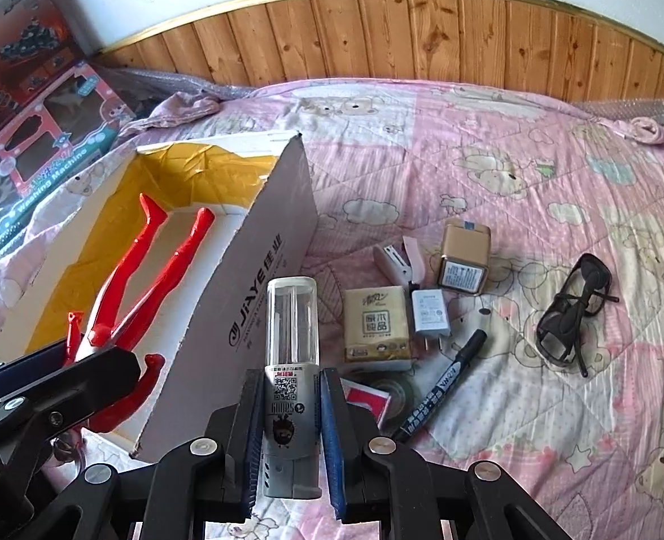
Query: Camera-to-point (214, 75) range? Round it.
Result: The z-distance from the camera to point (214, 75) is 70 cm.
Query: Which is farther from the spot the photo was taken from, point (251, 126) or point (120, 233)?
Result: Measured from the camera, the farther of point (251, 126) and point (120, 233) is point (251, 126).
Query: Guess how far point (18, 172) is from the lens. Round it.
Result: The z-distance from the camera to point (18, 172) is 53 cm.
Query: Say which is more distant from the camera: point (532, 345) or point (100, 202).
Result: Of point (532, 345) and point (100, 202), the camera is farther from point (100, 202).
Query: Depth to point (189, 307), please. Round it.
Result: The camera is separated from point (189, 307) by 36 cm.
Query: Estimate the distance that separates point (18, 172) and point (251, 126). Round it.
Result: The 3D distance between point (18, 172) and point (251, 126) comes to 57 cm.
